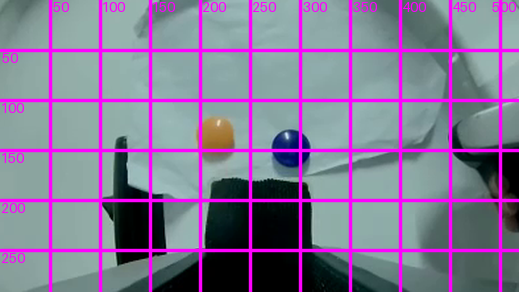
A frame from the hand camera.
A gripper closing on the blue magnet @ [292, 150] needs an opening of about 28 millimetres.
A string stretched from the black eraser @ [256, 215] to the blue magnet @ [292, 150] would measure 67 millimetres.
